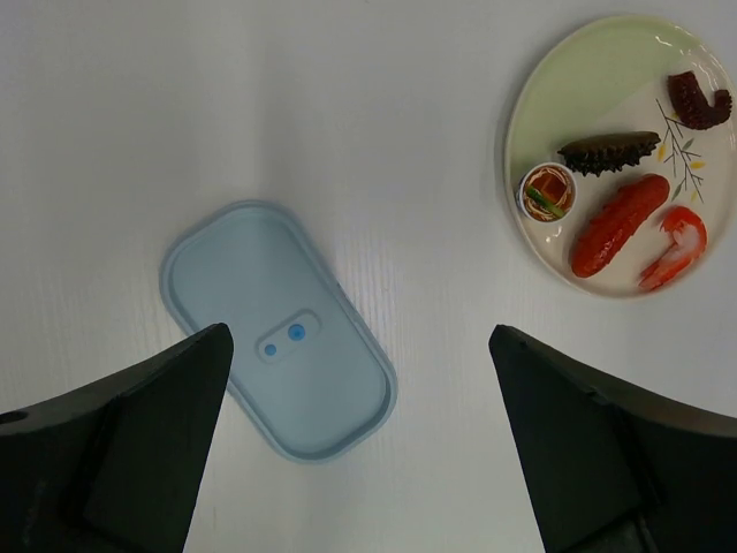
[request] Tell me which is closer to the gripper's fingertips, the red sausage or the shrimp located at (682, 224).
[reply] The red sausage.
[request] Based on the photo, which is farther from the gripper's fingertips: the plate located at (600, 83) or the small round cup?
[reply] The plate.
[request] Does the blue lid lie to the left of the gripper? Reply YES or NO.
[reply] YES.
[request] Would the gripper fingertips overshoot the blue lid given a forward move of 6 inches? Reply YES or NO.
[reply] YES.
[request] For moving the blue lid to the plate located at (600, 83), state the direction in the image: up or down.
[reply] Up.
